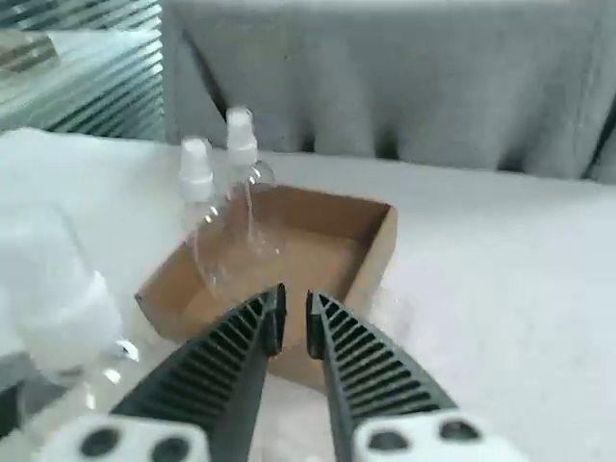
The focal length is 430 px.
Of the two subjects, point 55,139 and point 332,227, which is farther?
point 55,139

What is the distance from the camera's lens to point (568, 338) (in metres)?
0.305

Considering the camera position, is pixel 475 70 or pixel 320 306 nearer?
pixel 320 306

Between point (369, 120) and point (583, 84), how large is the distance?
0.616 ft

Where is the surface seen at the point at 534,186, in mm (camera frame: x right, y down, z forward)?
(214, -44, 429)

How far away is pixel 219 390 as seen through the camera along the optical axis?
8.8 cm

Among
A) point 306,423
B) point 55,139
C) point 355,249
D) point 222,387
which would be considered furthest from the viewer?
point 55,139

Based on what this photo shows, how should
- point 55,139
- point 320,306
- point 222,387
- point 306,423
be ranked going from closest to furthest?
point 222,387
point 320,306
point 306,423
point 55,139

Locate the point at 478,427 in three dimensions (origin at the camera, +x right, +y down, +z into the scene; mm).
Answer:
(27, 33, 74)

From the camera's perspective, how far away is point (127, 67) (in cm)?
90.7

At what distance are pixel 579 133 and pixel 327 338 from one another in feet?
1.241

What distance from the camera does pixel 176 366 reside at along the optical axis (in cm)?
9.3

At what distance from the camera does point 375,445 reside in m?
0.073

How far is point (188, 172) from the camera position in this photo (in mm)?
290

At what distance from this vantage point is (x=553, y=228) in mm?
385

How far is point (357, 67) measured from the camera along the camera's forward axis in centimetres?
39.6

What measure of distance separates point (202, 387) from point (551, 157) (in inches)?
16.72

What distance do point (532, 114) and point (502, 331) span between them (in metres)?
0.198

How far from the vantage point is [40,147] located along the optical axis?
609 mm

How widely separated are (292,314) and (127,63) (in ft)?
2.588

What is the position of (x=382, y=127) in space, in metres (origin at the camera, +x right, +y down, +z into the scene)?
(0.068, -0.108, 0.450)

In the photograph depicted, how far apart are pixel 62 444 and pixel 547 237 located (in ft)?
1.287

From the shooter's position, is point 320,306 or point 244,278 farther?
point 244,278
